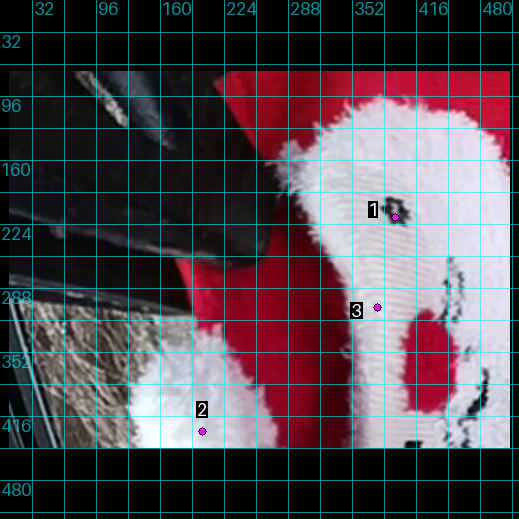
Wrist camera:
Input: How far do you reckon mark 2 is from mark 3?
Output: 2.6cm
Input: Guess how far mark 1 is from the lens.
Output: 8.0cm
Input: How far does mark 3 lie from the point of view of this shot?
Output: 7.8cm
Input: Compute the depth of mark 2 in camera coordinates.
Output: 6.7cm
